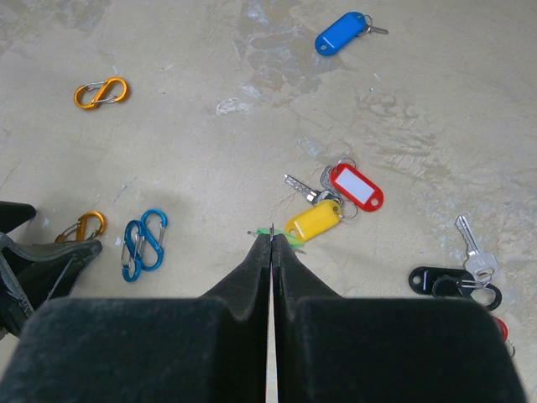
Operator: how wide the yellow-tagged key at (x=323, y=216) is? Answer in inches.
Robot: 0.8 in.
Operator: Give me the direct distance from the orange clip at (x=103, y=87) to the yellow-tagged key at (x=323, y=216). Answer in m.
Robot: 0.227 m.
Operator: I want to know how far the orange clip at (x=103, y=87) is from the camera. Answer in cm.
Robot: 29.5 cm.
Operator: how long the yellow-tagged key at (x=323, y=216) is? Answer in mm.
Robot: 45 mm.
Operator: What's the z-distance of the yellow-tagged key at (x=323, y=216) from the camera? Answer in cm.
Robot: 26.4 cm.
